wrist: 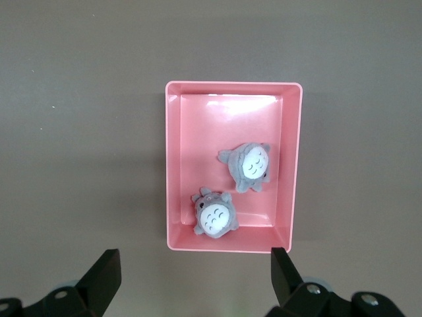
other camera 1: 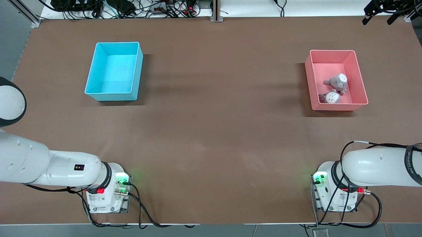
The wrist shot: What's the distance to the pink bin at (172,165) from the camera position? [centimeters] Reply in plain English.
50.7 centimetres from the camera.
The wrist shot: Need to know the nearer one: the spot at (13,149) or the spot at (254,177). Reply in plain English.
The spot at (254,177) is nearer.
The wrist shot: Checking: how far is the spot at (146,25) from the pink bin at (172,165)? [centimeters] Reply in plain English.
Approximately 29.8 centimetres.
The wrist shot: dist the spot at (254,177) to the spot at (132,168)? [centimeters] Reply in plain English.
Around 27.5 centimetres, point to point.
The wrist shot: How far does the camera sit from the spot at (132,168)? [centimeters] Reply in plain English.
About 57.9 centimetres from the camera.
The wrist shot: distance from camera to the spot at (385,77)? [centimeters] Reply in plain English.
About 52.3 centimetres from the camera.
